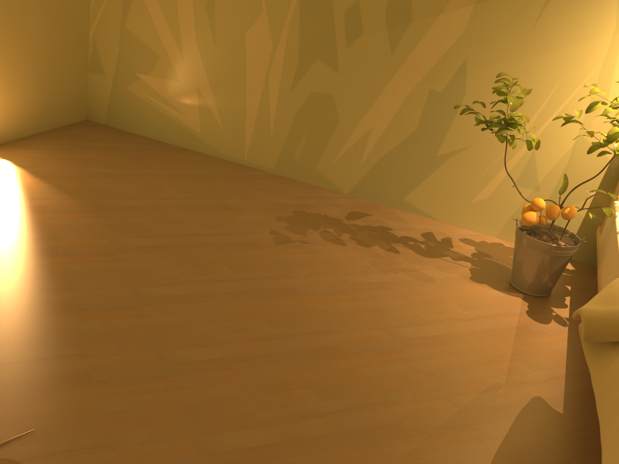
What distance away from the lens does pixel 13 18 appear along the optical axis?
3322 mm

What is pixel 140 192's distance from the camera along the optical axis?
3.21 metres

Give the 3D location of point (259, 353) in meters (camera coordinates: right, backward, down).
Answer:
(-0.16, -2.18, 0.38)

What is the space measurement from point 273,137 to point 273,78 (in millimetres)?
303

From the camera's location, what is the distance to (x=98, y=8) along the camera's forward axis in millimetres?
3814

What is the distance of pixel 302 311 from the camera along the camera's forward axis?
2.47 meters

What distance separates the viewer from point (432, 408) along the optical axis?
2.07m

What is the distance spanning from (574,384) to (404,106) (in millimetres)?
1601

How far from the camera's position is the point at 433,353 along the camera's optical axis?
2.36 metres

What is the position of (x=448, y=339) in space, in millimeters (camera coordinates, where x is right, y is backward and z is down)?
(486, -2462, 376)

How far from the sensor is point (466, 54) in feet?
10.6

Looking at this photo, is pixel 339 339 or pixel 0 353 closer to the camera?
pixel 0 353

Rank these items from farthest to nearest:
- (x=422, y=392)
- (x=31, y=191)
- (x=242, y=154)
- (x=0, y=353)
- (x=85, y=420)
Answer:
(x=242, y=154)
(x=31, y=191)
(x=422, y=392)
(x=0, y=353)
(x=85, y=420)

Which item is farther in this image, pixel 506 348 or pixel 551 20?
pixel 551 20

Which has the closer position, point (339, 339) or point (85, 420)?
point (85, 420)

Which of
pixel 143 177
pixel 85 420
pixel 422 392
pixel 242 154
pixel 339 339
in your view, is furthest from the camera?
pixel 242 154

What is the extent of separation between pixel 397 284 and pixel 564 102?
116 cm

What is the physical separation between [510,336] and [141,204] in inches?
64.4

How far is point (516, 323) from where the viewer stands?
2.66 m

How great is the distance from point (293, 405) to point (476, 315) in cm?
98

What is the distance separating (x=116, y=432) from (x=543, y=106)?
2.35m

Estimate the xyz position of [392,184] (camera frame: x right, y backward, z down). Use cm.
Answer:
(42, -355, -24)

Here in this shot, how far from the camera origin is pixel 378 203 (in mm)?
3607
